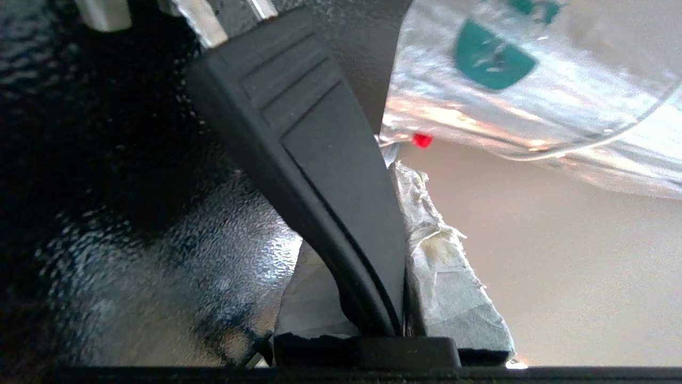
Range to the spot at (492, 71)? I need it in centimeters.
36.3 cm
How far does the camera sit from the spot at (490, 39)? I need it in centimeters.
34.9 cm
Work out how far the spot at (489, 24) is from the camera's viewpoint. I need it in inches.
13.6 in
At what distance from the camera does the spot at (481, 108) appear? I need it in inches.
15.2 in
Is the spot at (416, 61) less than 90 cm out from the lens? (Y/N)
Y
